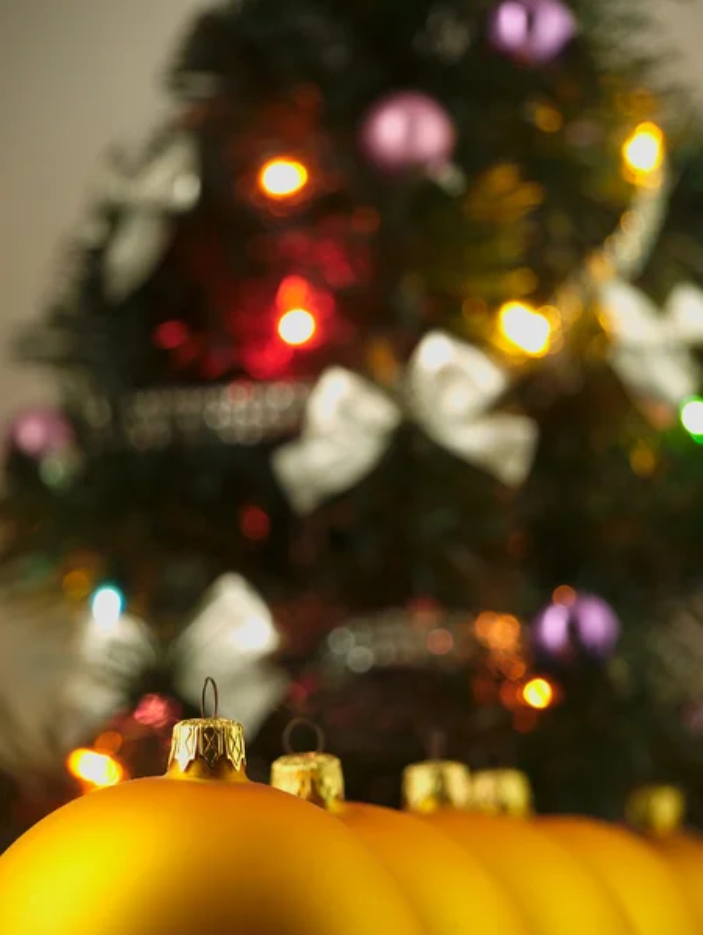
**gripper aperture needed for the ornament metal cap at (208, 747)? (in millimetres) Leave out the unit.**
17

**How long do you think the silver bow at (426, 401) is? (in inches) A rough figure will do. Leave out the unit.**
4

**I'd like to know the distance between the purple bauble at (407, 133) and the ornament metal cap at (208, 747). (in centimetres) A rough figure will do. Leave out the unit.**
45

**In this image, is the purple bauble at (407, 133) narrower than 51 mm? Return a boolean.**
True

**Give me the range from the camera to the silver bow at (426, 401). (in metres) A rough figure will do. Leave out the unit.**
0.84

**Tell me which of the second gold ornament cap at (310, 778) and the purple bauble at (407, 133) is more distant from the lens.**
purple bauble

